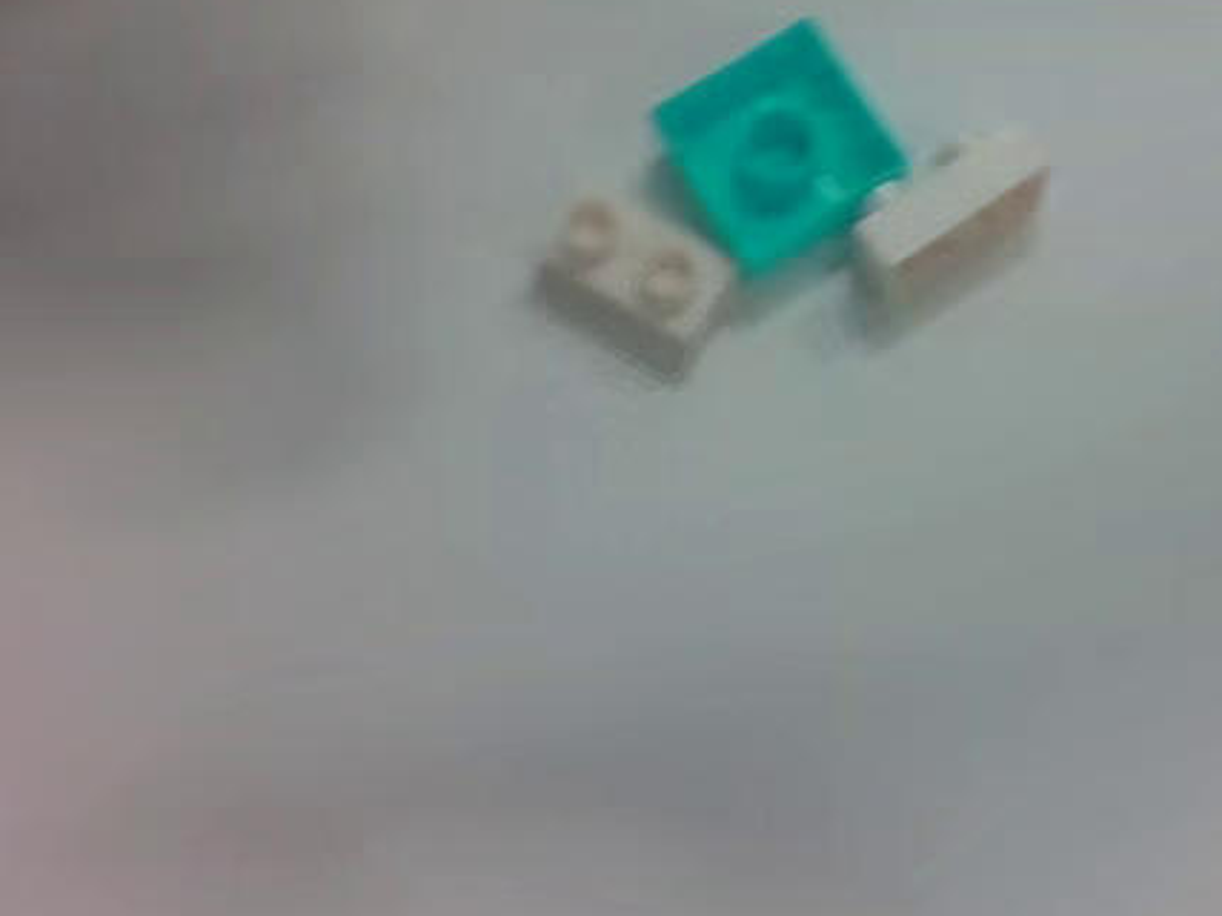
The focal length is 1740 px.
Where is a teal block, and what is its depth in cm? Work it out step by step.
Location: (776, 144)
Edges: (729, 65), (833, 233)
Span in pixels = √((833 - 729)² + (233 - 65)²) = 198 px
Physical span ≈ 3.3 cm
Distance from the camera = focal length × physical span / span in pixels = 1740 × 3.3 / 198 = 29.0 cm
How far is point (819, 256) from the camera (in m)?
0.29
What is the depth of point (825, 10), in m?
0.30
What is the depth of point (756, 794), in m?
0.27
